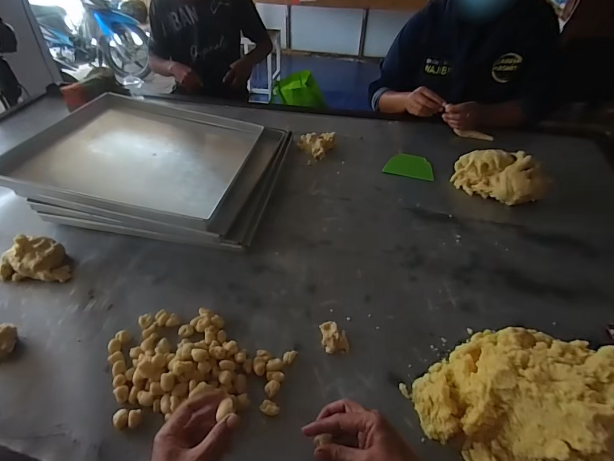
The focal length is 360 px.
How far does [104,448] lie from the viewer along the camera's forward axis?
463 millimetres

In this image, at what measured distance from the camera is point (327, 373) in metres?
0.562

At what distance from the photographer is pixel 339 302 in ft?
2.164

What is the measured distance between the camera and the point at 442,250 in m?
0.760

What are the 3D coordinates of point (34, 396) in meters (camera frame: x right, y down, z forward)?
(-0.410, 0.250, 0.508)

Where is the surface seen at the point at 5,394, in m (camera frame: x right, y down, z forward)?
(-0.457, 0.249, 0.507)

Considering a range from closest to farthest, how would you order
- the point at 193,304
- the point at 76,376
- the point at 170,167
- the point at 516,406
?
1. the point at 516,406
2. the point at 76,376
3. the point at 193,304
4. the point at 170,167

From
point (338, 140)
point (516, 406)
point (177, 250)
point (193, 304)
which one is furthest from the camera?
point (338, 140)

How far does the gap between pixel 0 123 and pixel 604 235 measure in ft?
5.862

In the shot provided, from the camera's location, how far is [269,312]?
636mm

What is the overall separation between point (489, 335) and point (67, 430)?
0.639m

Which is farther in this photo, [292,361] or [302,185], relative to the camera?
[302,185]

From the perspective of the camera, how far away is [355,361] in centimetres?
57.7

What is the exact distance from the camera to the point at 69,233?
763 mm

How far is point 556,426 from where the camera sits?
1.413ft

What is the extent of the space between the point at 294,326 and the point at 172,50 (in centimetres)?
131.4

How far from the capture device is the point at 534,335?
61.0 cm

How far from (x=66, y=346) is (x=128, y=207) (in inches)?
11.42

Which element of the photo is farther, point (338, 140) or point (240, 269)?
point (338, 140)

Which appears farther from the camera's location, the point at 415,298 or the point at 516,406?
the point at 415,298

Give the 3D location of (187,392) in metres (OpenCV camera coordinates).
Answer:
(-0.172, 0.230, 0.502)

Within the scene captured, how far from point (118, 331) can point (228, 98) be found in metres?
1.332

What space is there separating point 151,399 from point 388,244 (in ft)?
1.700
